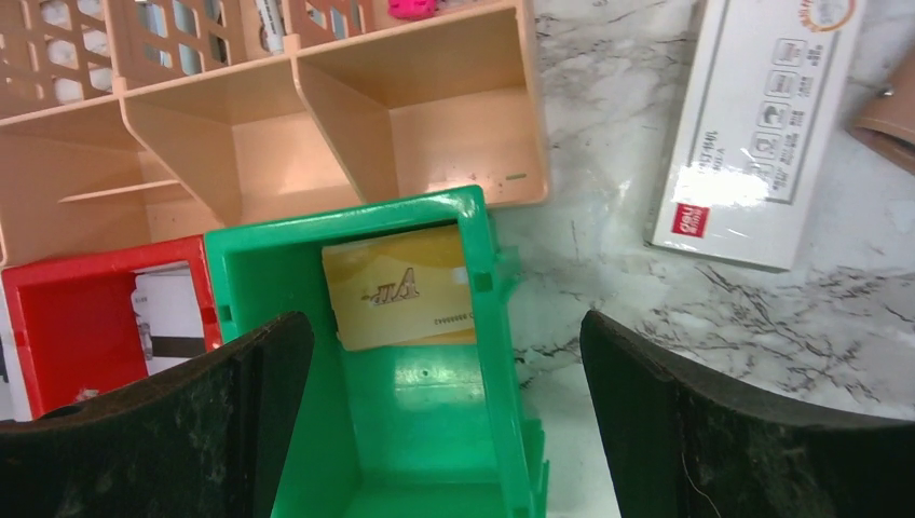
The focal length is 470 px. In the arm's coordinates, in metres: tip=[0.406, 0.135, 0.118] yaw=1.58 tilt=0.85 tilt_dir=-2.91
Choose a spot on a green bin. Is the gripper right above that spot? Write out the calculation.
Green bin: at (491, 356)
Spot straight below the gripper: (461, 310)
Offset right in the image ≈ 0.011 m
Offset up in the image ≈ -0.017 m
Image right, in the arm's axes = (cos(yaw), sin(yaw)) = (cos(1.58), sin(1.58)) = (-0.009, 1.000)
Image up, in the arm's axes = (-sin(yaw), cos(yaw)) = (-1.000, -0.009)
Move = offset right * image right + offset up * image up = 0.011 * (-0.009, 1.000) + (-0.017) * (-1.000, -0.009) = (0.017, 0.011) m
Goal = tip + move = (0.406, 0.135) + (0.017, 0.011) = (0.423, 0.146) m
Distance to move = sqrt(0.017^2 + 0.011^2) = 0.02025 m
Lined up (within 0.02 m)? 0.02025 >= 0.02, so no
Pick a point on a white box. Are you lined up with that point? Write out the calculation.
White box: at (755, 131)
Spot straight below the gripper: (461, 310)
Offset right in the image ≈ 0.109 m
Offset up in the image ≈ 0.068 m
Image right, in the arm's axes = (cos(yaw), sin(yaw)) = (cos(1.58), sin(1.58)) = (-0.009, 1.000)
Image up, in the arm's axes = (-sin(yaw), cos(yaw)) = (-1.000, -0.009)
Move = offset right * image right + offset up * image up = 0.109 * (-0.009, 1.000) + 0.068 * (-1.000, -0.009) = (-0.069, 0.108) m
Goal = tip + move = (0.406, 0.135) + (-0.069, 0.108) = (0.337, 0.243) m
Distance to move = sqrt((-0.069)^2 + 0.108^2) = 0.128 m
Lined up (within 0.02 m)? 0.128 >= 0.02, so no
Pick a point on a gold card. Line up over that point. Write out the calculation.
Gold card: at (394, 285)
Spot straight below the gripper: (461, 310)
Offset right in the image ≈ -0.054 m
Offset up in the image ≈ 0.001 m
Image right, in the arm's axes = (cos(yaw), sin(yaw)) = (cos(1.58), sin(1.58)) = (-0.009, 1.000)
Image up, in the arm's axes = (-sin(yaw), cos(yaw)) = (-1.000, -0.009)
Move = offset right * image right + offset up * image up = -0.054 * (-0.009, 1.000) + 0.001 * (-1.000, -0.009) = (-0.001, -0.054) m
Goal = tip + move = (0.406, 0.135) + (-0.001, -0.054) = (0.405, 0.081) m
Distance to move = sqrt((-0.001)^2 + (-0.054)^2) = 0.054 m
Lined up before the move (within 0.02 m)? 0.054 >= 0.02, so no
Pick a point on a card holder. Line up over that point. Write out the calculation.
Card holder: at (893, 114)
Spot straight below the gripper: (461, 310)
Offset right in the image ≈ 0.163 m
Offset up in the image ≈ 0.075 m
Image right, in the arm's axes = (cos(yaw), sin(yaw)) = (cos(1.58), sin(1.58)) = (-0.009, 1.000)
Image up, in the arm's axes = (-sin(yaw), cos(yaw)) = (-1.000, -0.009)
Move = offset right * image right + offset up * image up = 0.163 * (-0.009, 1.000) + 0.075 * (-1.000, -0.009) = (-0.076, 0.162) m
Goal = tip + move = (0.406, 0.135) + (-0.076, 0.162) = (0.330, 0.297) m
Distance to move = sqrt((-0.076)^2 + 0.162^2) = 0.179 m
Lined up before the move (within 0.02 m)? 0.179 >= 0.02, so no
